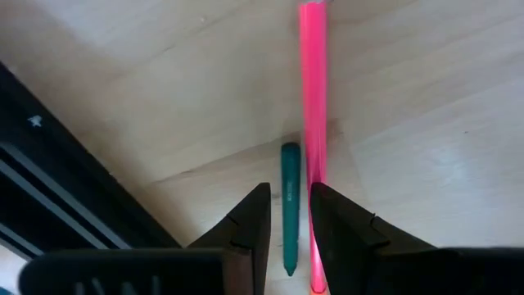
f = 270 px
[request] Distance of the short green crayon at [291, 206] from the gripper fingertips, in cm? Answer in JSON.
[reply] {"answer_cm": 1.3}
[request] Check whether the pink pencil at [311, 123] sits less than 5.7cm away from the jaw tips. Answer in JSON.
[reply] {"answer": true}
